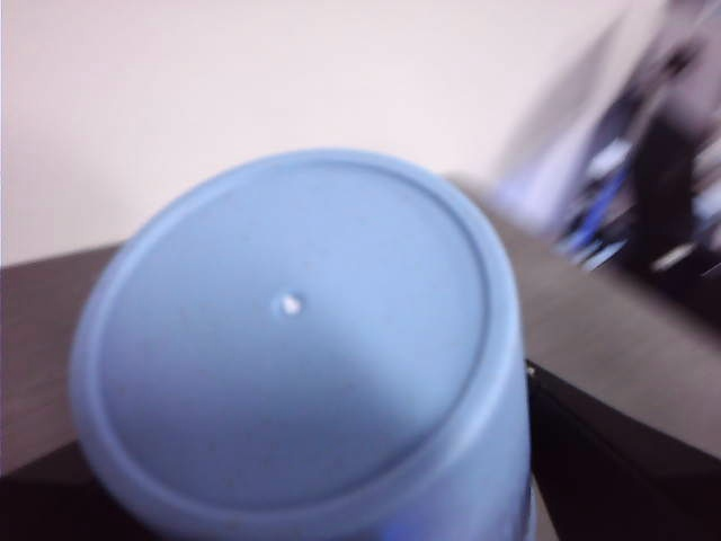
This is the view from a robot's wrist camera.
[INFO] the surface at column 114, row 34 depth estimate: 55.4 cm
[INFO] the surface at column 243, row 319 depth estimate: 7.3 cm
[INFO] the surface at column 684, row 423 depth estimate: 64.9 cm
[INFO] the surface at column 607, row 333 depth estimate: 77.2 cm
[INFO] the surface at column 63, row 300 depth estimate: 62.9 cm
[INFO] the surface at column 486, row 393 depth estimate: 6.3 cm
